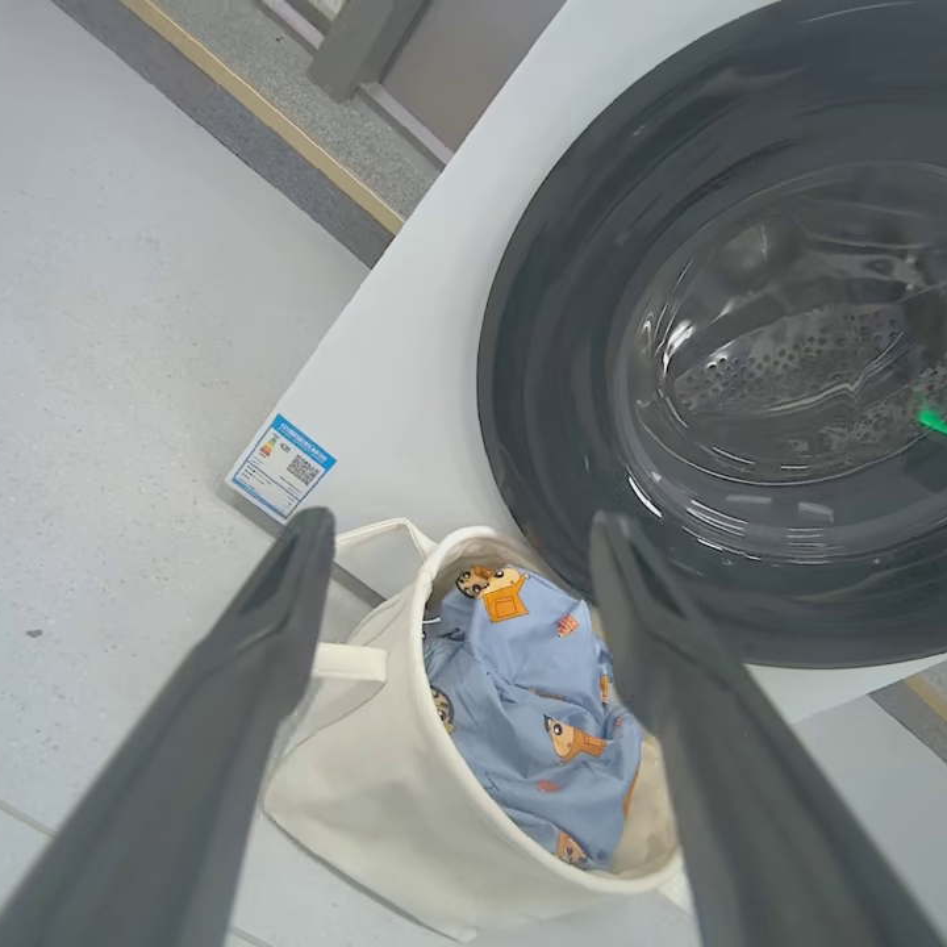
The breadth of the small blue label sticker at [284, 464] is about 65mm.
